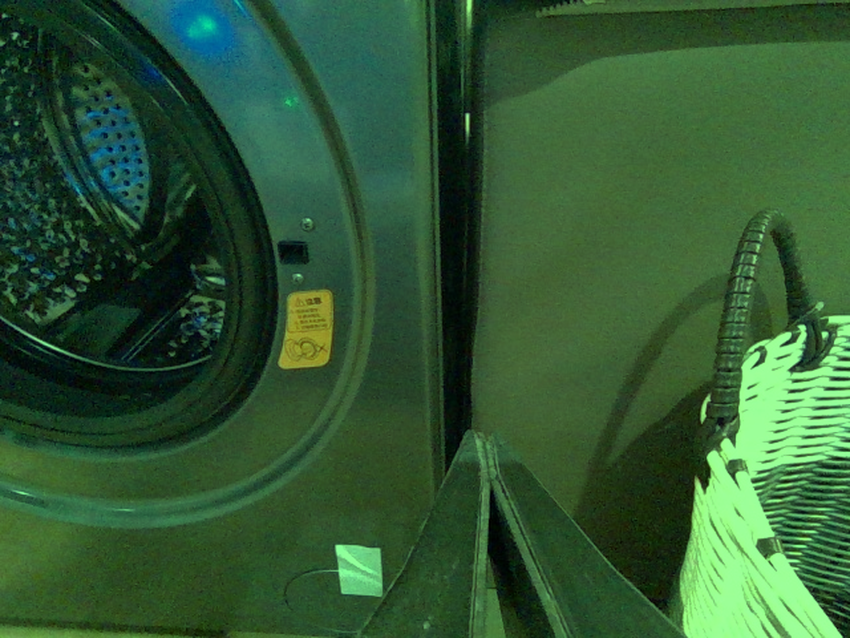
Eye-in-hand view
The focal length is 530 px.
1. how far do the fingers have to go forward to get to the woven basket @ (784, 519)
around 8.3 inches
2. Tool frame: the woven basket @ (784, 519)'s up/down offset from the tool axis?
10.9 inches down
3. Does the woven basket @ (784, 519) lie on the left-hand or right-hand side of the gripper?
right
